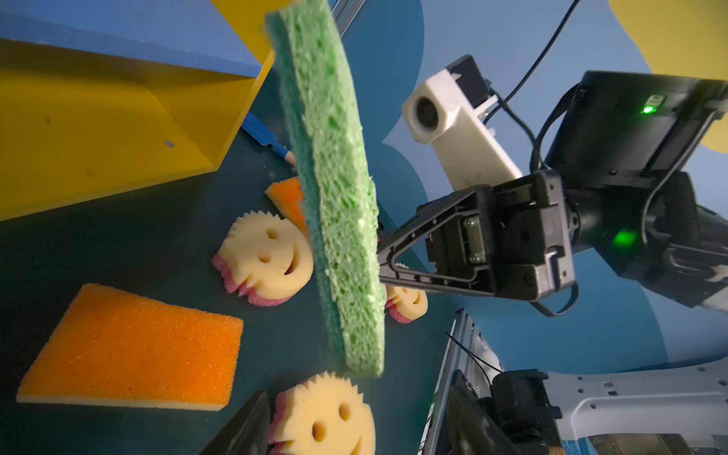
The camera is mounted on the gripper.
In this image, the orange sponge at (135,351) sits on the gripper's left.
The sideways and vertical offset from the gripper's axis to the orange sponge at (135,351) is 6.2 inches to the left and 2.0 inches down.
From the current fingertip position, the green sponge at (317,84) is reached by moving 0.4 inches to the left, 3.7 inches up and 0.7 inches forward.
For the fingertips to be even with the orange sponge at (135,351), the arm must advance 2.9 inches.
